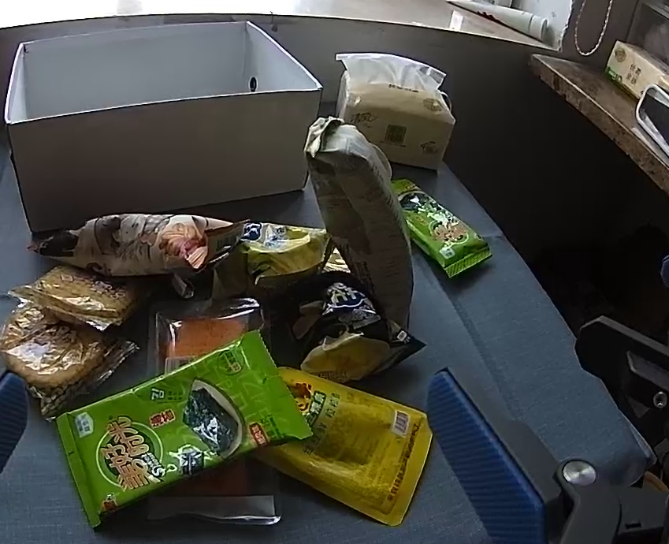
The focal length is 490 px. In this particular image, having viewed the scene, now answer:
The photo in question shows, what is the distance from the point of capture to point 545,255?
1.231 m

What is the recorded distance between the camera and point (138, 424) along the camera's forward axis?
0.271 metres

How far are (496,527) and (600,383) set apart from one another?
408 mm

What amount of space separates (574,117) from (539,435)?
0.761 metres

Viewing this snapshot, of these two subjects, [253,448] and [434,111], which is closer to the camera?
[253,448]

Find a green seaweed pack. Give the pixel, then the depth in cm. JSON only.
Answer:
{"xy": [180, 426], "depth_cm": 27.4}

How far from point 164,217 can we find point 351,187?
0.437 feet

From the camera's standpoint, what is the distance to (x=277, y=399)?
0.287 meters

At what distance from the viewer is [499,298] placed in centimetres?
46.4

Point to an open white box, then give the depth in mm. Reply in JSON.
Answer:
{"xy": [160, 122], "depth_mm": 378}

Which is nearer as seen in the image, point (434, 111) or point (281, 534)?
point (281, 534)

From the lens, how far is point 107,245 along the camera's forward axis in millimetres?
337

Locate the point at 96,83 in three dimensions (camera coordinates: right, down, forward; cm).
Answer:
(-28.0, -22.6, 49.8)

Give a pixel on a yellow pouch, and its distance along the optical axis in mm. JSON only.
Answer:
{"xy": [350, 445], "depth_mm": 309}

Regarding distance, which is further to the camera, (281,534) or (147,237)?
(147,237)

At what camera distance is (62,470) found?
0.261 metres

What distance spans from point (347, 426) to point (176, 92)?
1.511 ft

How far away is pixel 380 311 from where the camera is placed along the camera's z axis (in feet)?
1.293

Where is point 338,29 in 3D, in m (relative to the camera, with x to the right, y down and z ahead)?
(0.017, -0.328, 0.606)

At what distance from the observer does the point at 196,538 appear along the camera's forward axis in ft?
0.846

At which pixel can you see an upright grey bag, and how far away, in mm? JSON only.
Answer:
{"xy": [361, 227], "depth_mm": 355}
